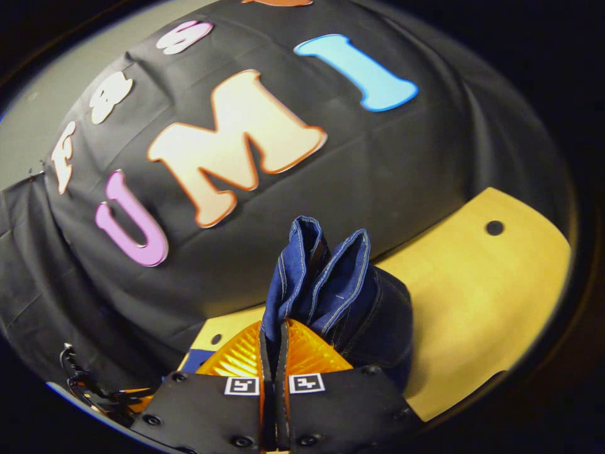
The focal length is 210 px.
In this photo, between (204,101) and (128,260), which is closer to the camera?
(204,101)

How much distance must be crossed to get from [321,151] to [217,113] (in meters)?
0.216

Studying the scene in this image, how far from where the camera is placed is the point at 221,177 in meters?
0.368

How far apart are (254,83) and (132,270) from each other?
686 mm

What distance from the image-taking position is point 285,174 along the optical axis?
374 mm

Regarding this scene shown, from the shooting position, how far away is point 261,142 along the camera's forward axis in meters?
0.341

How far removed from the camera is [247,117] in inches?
12.40

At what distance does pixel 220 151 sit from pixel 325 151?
20.0cm

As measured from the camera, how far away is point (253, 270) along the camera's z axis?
485 millimetres

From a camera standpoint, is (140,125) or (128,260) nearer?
(140,125)

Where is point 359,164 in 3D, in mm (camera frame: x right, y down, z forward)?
(115, -138, 370)

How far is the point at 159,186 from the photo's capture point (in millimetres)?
365

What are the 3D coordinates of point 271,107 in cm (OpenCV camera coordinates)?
(-4.8, -25.0, 30.9)

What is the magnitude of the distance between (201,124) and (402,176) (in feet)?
1.405

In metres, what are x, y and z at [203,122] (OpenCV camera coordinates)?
(-0.182, -0.235, 0.310)

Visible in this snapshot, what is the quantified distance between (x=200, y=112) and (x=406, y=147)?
0.424 metres

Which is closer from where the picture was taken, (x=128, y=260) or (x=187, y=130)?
(x=187, y=130)

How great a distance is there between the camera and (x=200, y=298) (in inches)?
20.71

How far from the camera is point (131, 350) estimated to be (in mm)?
446

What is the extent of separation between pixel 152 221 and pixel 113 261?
30.0 cm

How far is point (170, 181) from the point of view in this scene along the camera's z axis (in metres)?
0.363
